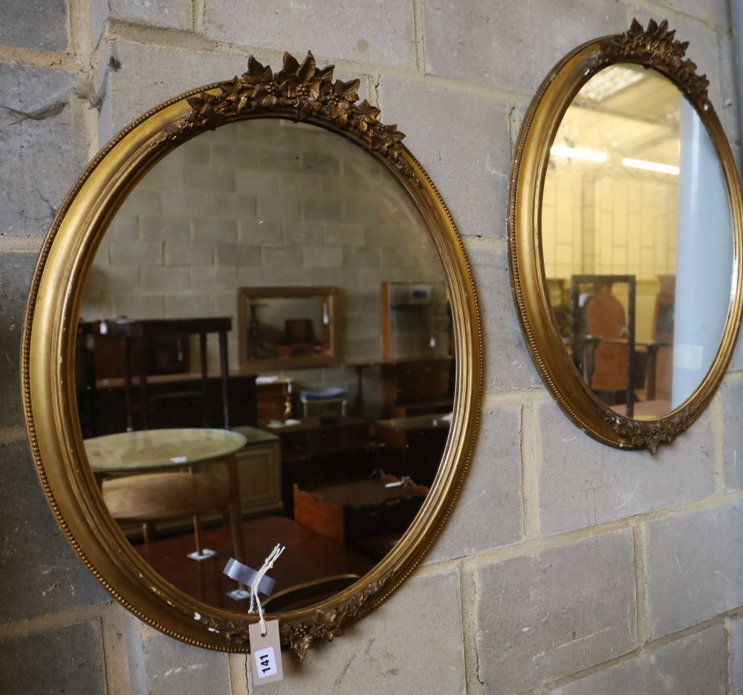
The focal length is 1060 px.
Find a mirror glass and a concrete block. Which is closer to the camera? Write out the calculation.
Mirror glass: at (265, 364), depth ~ 141.8 cm
Concrete block: at (615, 474), depth ~ 180.3 cm
Comparison: 141.8 < 180.3
Closer: mirror glass
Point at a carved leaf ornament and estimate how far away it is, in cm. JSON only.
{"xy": [293, 101], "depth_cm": 143.5}
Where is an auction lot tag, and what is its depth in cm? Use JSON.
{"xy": [265, 653], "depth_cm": 142.4}
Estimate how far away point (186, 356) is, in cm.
137.2
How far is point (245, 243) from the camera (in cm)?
139.3
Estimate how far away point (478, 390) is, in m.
1.606
